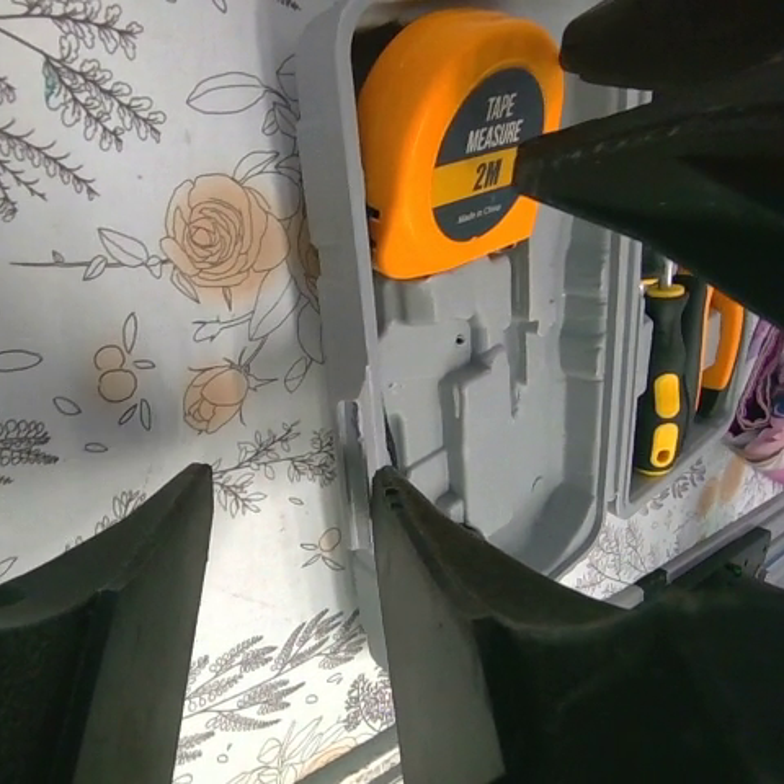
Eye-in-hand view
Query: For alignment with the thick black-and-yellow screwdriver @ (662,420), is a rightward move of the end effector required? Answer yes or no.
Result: Yes
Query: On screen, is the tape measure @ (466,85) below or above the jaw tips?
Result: In the shot, the tape measure @ (466,85) is above the jaw tips.
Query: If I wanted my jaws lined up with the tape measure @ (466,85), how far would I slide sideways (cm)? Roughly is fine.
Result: It's 4 cm right.
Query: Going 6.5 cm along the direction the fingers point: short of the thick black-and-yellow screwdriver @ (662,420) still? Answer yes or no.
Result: Yes
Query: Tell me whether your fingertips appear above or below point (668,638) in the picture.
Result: The fingertips appear above point (668,638) in the picture.
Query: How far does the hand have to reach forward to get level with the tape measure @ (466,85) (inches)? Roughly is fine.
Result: Around 2 in to go.
